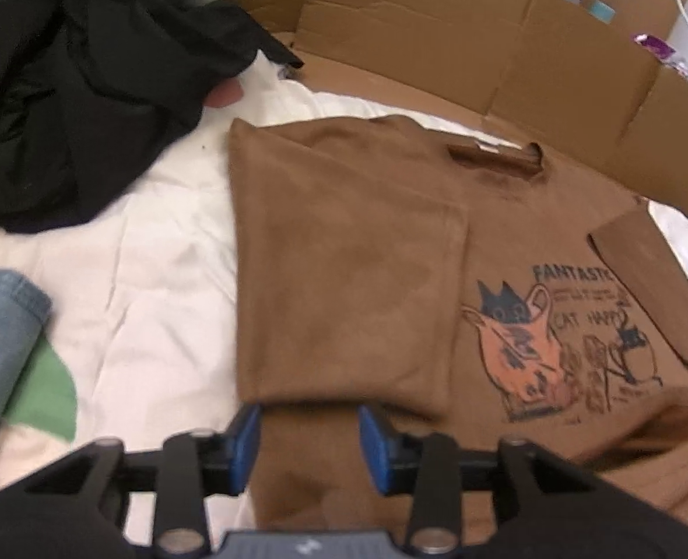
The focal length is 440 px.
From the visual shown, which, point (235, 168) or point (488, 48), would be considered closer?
point (235, 168)

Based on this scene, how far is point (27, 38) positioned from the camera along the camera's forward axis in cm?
23.8

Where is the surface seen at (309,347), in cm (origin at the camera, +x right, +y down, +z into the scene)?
(-1.8, 3.7, 22.9)

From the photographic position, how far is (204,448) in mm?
95

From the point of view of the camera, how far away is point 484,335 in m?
0.282

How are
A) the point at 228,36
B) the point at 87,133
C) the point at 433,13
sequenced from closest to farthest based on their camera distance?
the point at 87,133 < the point at 228,36 < the point at 433,13

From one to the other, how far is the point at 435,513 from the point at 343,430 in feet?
0.490

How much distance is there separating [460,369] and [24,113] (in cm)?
35.6

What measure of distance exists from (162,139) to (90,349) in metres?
0.162

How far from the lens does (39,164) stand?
238 mm

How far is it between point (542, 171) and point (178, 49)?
1.242 ft

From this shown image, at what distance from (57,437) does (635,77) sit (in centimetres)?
71.1

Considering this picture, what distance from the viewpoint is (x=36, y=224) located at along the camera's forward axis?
0.234 m

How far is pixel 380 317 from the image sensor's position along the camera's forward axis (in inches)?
10.13

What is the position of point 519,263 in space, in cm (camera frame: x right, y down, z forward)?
(14.5, -1.5, 33.7)

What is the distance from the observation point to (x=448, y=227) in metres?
0.322

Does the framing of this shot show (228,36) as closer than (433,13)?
Yes

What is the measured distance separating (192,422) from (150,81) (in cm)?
23.1

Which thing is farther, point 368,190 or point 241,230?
point 368,190

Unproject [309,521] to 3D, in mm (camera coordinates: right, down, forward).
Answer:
(-14, 111, 175)

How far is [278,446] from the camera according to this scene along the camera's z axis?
194 millimetres

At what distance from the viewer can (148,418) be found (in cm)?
18.1

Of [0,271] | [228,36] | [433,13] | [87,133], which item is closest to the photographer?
[0,271]
